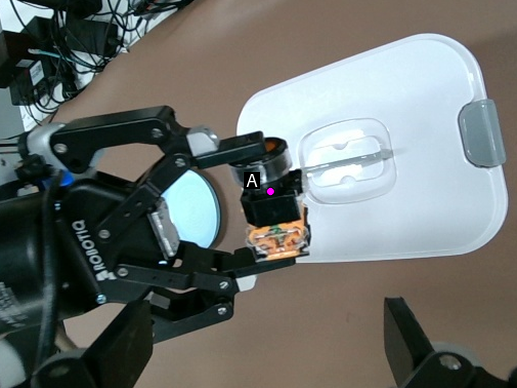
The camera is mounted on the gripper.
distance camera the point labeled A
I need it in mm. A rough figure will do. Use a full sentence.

Seen from the camera, the point labeled A lies at a depth of 219mm.

